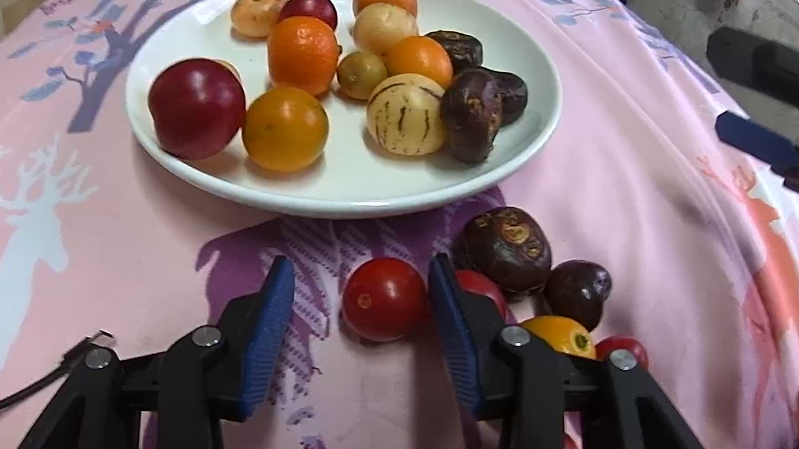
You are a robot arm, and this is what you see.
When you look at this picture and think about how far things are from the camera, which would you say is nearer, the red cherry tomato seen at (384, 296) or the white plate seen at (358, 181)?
the red cherry tomato
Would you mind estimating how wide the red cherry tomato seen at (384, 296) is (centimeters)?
2.8 centimeters
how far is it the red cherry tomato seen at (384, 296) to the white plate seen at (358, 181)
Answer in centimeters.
6.6 centimeters
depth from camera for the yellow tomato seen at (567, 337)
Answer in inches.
3.8 inches
